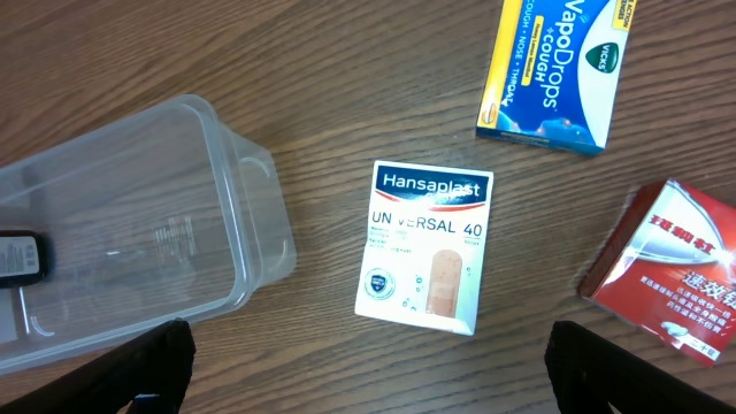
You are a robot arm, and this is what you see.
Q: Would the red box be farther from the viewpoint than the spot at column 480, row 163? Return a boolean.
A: False
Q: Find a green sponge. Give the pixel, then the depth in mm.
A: I don't see any green sponge in this image.
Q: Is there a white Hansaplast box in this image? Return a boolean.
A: True
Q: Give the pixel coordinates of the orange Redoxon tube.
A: This photo doesn't show any orange Redoxon tube.
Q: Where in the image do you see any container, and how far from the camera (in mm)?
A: column 247, row 231, 215 millimetres
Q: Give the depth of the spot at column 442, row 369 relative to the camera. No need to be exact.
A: I'd say 272 millimetres.
